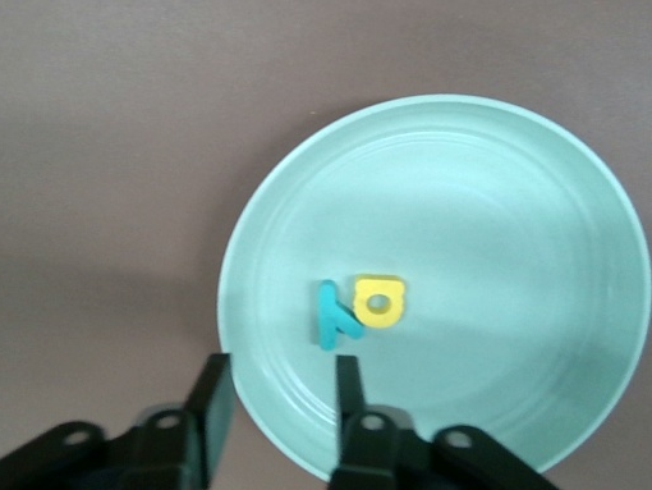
**The green plate at [570, 218] right of the gripper?**
yes

**How much distance separates the camera from the green plate at [570, 218]?**
Its depth is about 232 mm.

